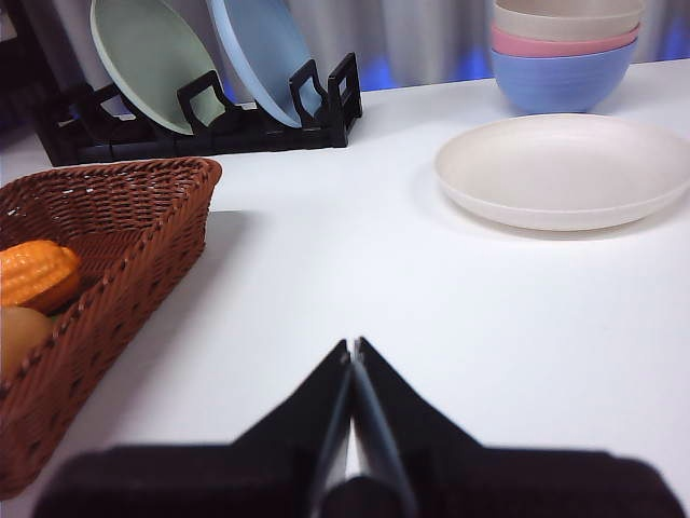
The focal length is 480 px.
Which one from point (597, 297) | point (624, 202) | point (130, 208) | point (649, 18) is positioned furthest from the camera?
point (649, 18)

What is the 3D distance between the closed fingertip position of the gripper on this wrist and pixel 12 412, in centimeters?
16.3

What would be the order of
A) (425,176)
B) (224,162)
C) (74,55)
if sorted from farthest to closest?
1. (74,55)
2. (224,162)
3. (425,176)

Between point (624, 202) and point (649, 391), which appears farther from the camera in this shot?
point (624, 202)

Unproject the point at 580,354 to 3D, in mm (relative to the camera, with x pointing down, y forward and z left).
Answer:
(51, 259, -120)

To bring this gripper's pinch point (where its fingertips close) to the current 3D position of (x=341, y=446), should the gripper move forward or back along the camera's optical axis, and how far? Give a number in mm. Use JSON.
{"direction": "back", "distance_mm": 19}

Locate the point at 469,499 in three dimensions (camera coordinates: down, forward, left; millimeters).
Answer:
(26, 53, -12)

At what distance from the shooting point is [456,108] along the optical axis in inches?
24.87

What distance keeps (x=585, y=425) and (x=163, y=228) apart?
0.261m

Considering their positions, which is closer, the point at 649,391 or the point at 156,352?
the point at 649,391

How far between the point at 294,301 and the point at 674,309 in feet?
0.751

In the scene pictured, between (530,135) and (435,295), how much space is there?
9.66 inches

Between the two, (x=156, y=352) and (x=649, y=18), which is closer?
(x=156, y=352)

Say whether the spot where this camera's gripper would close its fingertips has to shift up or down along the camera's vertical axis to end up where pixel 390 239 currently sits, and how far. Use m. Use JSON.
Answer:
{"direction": "up", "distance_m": 0.044}

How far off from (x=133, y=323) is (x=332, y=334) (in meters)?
0.128

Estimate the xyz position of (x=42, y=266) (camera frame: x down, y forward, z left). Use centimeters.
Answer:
(0.5, 30.7, 19.6)

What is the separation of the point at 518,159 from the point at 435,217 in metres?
0.120

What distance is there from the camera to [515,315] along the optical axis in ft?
0.951

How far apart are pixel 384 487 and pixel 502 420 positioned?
0.163 m

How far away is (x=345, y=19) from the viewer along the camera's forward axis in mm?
712

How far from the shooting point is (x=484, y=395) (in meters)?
0.246

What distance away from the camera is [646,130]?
41.9 cm

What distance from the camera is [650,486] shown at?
5.3 centimetres

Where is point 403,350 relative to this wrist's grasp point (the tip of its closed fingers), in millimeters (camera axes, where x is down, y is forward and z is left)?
(24, 157, -28)

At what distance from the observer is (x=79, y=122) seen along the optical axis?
26.22 inches

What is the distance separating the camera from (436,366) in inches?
10.48

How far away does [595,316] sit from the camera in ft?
0.919
